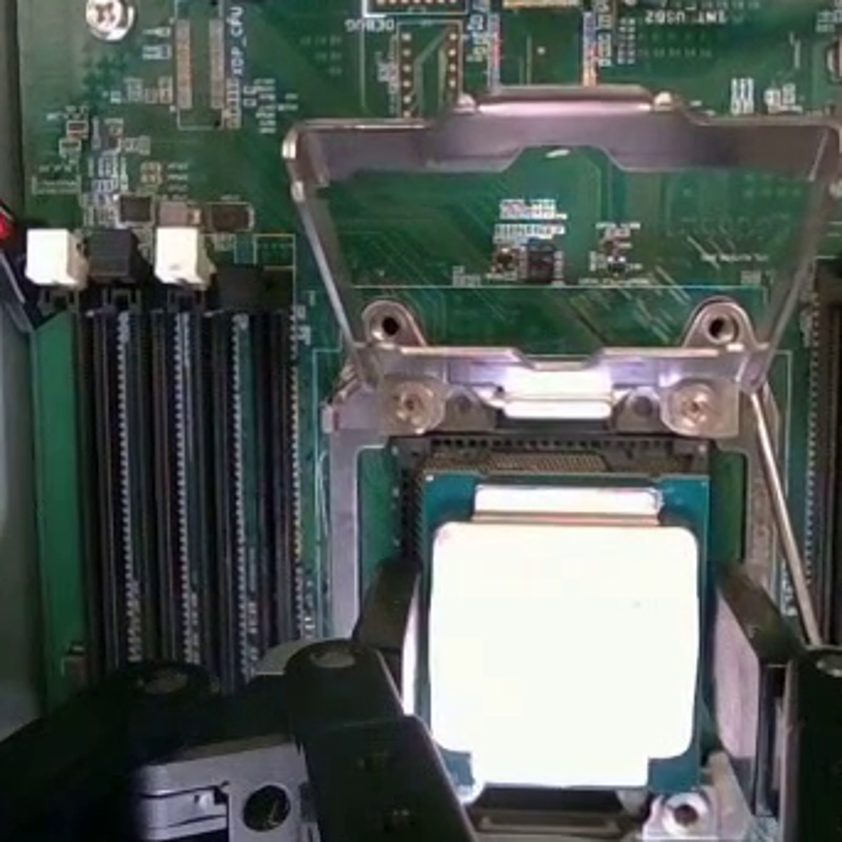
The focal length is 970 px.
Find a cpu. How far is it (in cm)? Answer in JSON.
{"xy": [562, 651], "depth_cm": 14.6}
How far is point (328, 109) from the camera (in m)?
0.16
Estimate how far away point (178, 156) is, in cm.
16.6
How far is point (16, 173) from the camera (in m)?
0.17
